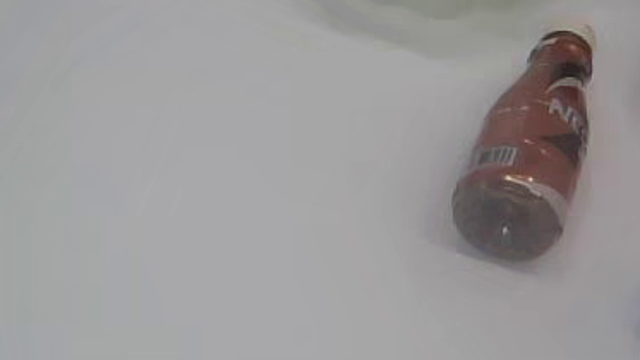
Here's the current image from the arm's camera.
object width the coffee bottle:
55 mm
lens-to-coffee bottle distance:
409 mm
